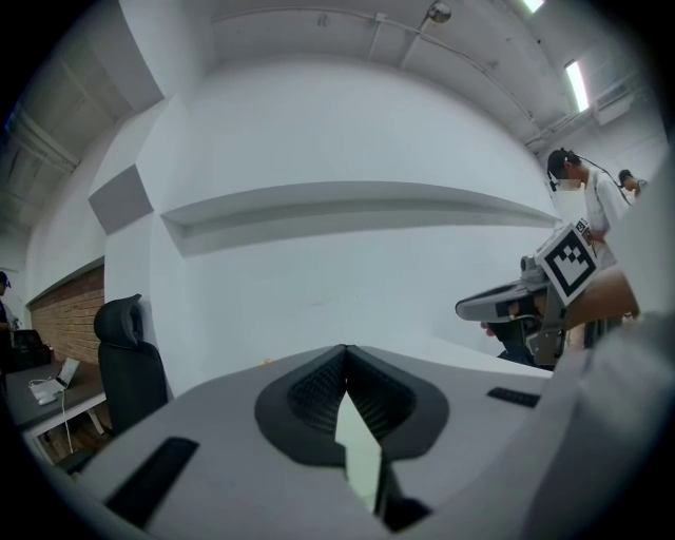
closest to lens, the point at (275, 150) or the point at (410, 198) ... point at (275, 150)
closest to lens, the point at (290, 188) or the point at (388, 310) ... point at (290, 188)
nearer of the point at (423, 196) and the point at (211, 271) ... point at (211, 271)
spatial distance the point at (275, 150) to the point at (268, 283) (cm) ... 52.5
